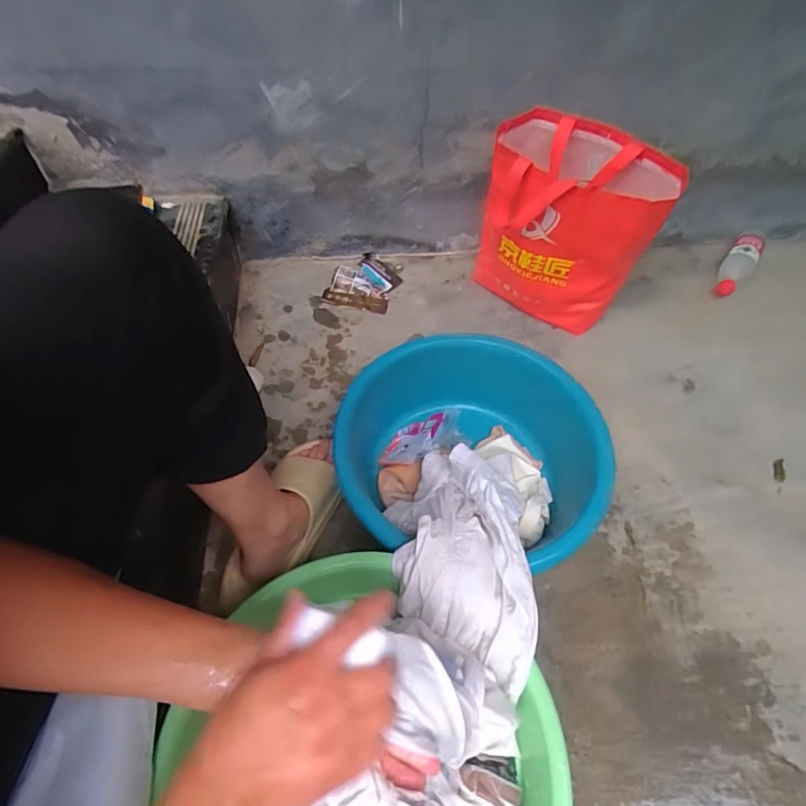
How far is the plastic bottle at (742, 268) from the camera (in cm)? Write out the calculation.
Opposite edges: (757, 234), (717, 296)
Physical size ≈ 16.4 cm
Size in the image = sqrt((757 - 717)^2 + (296 - 234)^2) = 74 px
Focal length ≈ 470 px
Distance = focal length * physical size / size in the image = 470 * 16.4 / 74 = 104.2 cm
